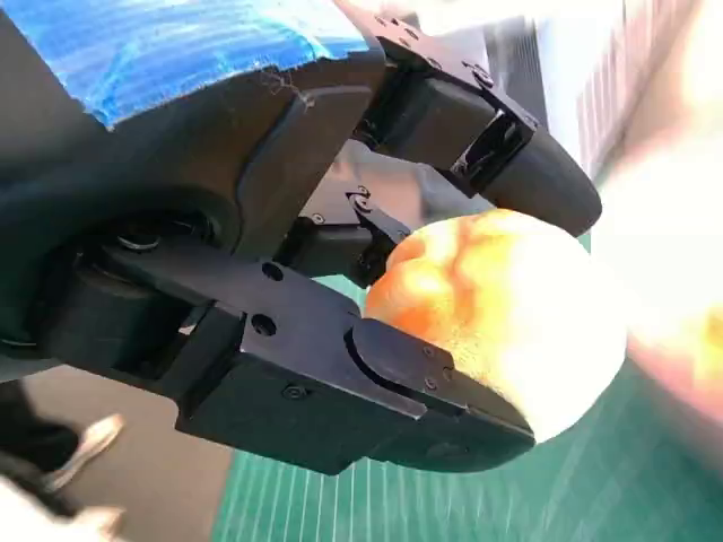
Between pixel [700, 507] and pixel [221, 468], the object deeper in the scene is pixel [221, 468].
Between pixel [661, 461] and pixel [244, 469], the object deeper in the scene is pixel [244, 469].
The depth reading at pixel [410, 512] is 24 cm.
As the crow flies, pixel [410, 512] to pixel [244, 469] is 12 cm.
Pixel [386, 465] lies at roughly 27 cm from the camera.
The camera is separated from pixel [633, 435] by 24 cm.
